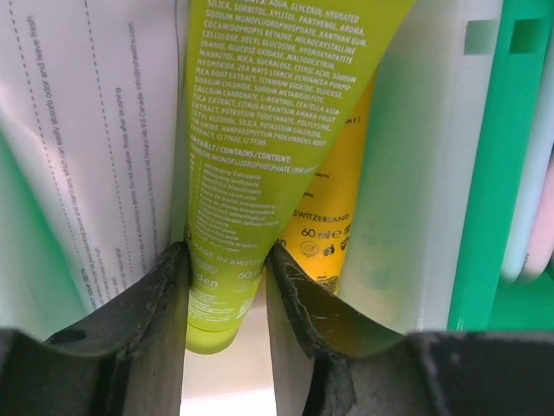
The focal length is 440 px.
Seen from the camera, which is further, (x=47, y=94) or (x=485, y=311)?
(x=485, y=311)

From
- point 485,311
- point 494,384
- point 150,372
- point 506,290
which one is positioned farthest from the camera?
point 506,290

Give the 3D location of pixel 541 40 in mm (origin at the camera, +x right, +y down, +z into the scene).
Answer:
(56, -36, 97)

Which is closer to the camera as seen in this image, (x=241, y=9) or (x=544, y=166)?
(x=241, y=9)

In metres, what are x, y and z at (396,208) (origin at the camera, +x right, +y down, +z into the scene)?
(0.032, 0.000, 0.123)

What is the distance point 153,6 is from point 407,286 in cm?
9.6

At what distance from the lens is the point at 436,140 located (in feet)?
0.347

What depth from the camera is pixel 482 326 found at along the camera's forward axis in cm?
12.7

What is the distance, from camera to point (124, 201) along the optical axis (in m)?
0.111

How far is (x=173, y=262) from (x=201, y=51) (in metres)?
0.057

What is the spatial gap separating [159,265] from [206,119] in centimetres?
4.3

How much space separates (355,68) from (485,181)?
4.6 centimetres

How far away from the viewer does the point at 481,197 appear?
11.1cm

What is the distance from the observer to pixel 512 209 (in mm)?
113

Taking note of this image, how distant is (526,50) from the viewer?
0.098 m

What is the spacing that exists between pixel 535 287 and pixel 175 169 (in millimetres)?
185

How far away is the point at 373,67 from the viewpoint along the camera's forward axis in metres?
0.089

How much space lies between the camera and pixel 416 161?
0.368ft

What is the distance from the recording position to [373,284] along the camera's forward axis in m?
0.143

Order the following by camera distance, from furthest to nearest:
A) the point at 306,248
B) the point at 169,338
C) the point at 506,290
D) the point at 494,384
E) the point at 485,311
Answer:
1. the point at 506,290
2. the point at 306,248
3. the point at 485,311
4. the point at 169,338
5. the point at 494,384

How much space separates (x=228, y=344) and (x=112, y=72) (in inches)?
4.51

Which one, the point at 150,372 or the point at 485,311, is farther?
the point at 485,311

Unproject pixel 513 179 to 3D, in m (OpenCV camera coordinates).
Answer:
(0.056, -0.007, 0.110)
